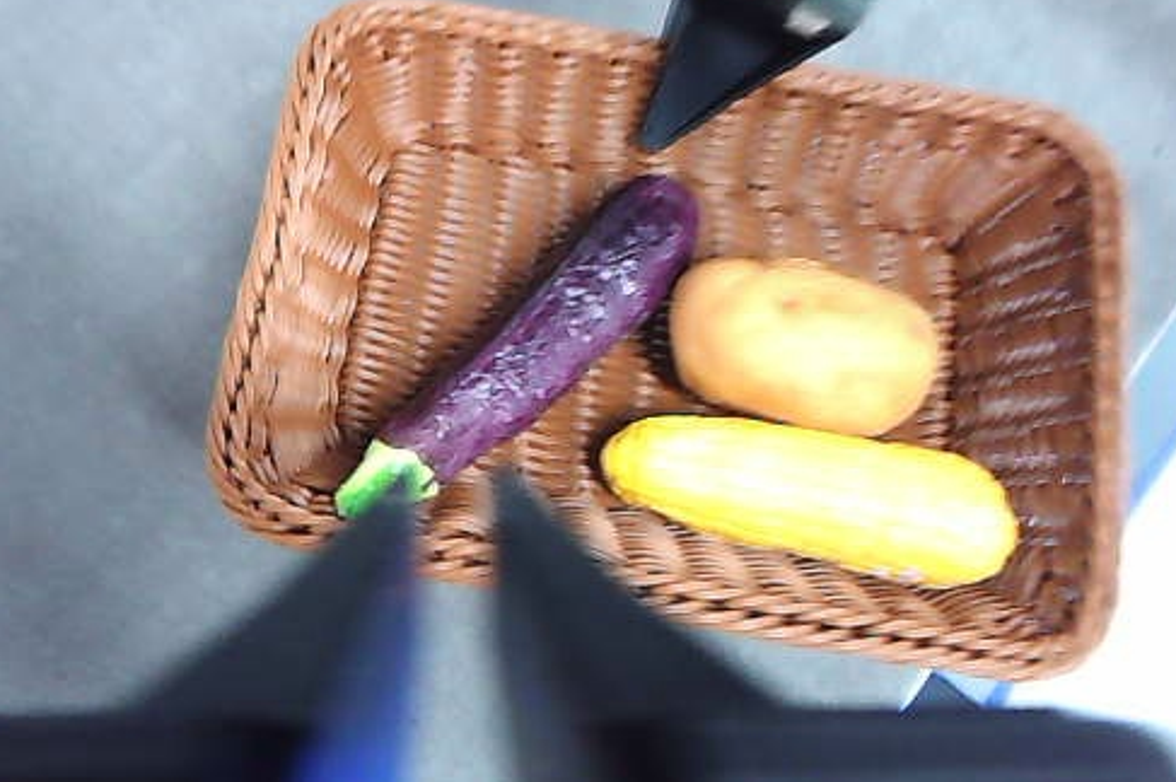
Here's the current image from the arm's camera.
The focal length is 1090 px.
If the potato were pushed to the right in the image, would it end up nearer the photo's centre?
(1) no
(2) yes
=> (1) no
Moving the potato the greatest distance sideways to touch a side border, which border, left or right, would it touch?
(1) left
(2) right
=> (1) left
